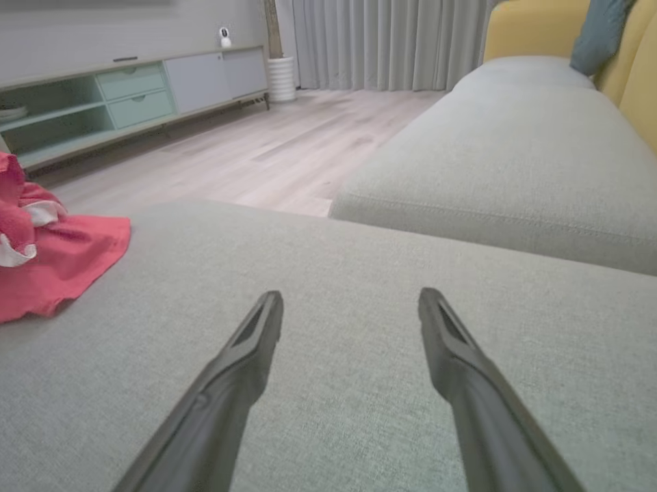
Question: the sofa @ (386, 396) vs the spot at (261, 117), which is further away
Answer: The spot at (261, 117) is the farther one.

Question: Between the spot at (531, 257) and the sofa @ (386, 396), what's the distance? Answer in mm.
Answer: I'd say 229 millimetres.

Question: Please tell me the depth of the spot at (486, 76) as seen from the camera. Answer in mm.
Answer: It's 1489 millimetres away.

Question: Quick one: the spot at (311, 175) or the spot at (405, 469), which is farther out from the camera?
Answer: Farther: the spot at (311, 175)

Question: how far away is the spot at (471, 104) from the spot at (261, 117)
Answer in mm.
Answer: Around 2280 millimetres, point to point.

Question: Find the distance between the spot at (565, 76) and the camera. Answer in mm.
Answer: Its depth is about 1370 millimetres.

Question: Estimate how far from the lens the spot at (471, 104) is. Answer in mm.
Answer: Roughly 966 millimetres from the viewpoint.

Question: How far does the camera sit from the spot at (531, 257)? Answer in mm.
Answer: Maybe 326 millimetres.

